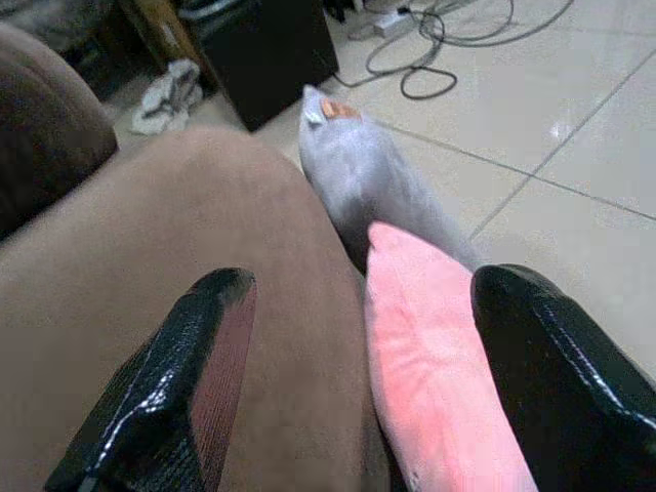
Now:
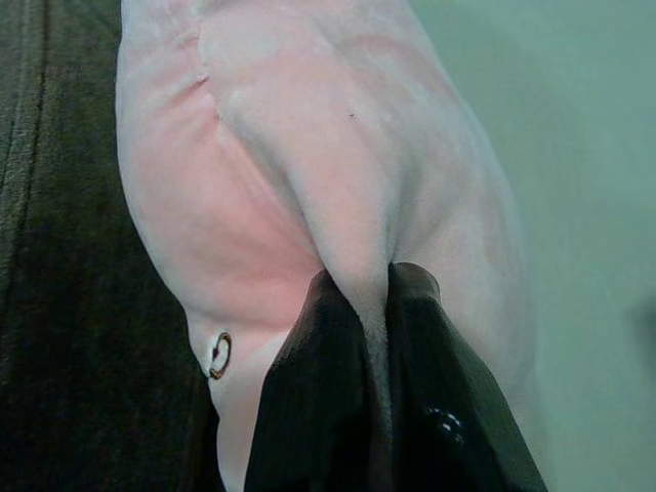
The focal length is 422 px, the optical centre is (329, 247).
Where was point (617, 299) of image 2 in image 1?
out of view
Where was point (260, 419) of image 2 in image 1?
on the gripper
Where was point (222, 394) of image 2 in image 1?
out of view
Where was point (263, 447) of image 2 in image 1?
on the gripper
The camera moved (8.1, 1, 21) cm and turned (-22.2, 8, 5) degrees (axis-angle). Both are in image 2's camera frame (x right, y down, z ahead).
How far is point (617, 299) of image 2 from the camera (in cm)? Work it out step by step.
Same point in image 1: out of view, so can't triangulate
Estimated depth ~ 37.4 cm
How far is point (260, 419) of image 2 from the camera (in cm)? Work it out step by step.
Same point in image 1: it moves with the camera, so can't triangulate
Estimated depth ~ 6.3 cm
